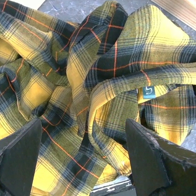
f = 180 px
the small label at (149,92) z distance from camera (meters):
0.23
shallower of the spot at pixel (160,3) and the spot at pixel (179,83):
spot at pixel (179,83)
the spot at pixel (43,161) depth (meters):
0.30
the spot at pixel (92,2) distance from viewpoint (meters):
0.40
the spot at pixel (56,191) depth (meters):
0.31
depth excess of the spot at pixel (52,117) over the spot at pixel (151,83) (meters):
0.12
the spot at pixel (179,83) ↔ the small label at (149,92) distance (meters):
0.05
